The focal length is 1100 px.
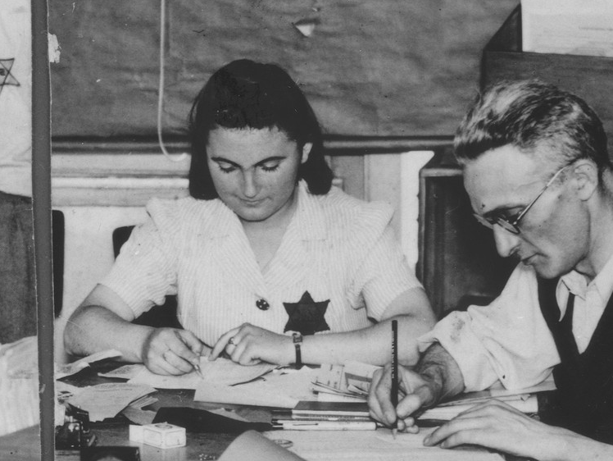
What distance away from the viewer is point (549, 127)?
184 centimetres

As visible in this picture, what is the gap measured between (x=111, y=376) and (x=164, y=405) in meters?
0.16

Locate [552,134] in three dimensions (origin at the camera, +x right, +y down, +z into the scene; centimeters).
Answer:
(39, -15, 184)

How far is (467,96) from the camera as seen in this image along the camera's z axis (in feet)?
6.31

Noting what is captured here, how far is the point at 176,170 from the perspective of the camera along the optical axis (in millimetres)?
1968

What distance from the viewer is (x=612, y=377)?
72.6 inches

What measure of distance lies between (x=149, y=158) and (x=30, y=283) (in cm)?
33

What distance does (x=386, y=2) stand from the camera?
187 centimetres

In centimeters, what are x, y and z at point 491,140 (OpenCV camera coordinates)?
(30, -15, 186)

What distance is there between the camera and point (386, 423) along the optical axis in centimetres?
183

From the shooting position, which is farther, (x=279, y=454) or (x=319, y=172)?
(x=319, y=172)

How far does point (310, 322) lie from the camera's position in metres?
2.04

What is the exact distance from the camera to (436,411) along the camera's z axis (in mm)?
1872

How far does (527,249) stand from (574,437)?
12.2 inches

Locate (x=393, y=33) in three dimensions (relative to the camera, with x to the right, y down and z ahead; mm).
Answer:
(145, -332, 1892)

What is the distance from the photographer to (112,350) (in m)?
1.94

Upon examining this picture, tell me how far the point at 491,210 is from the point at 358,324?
328 mm

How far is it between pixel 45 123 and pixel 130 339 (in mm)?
433

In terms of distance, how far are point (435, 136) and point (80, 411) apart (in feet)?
2.53
